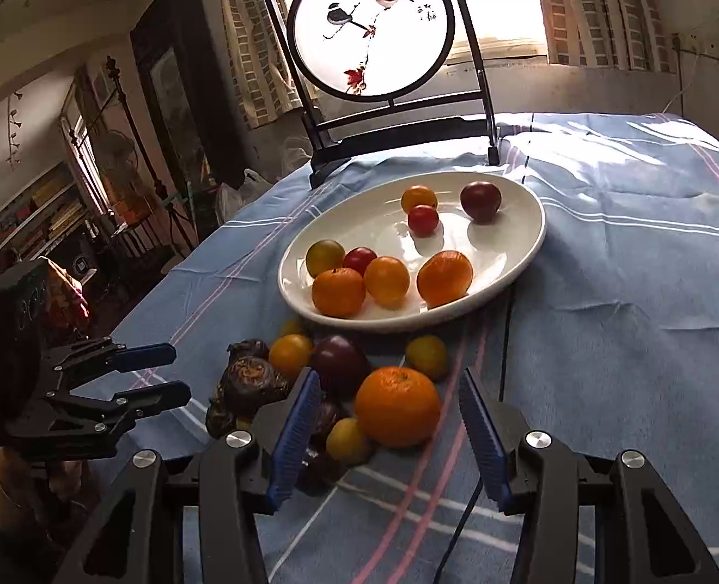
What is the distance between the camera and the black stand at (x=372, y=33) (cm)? approx. 45.9 centimetres
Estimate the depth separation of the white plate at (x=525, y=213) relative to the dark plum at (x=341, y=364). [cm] approx. 7.2 centimetres
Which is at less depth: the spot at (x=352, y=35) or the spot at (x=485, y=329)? the spot at (x=485, y=329)
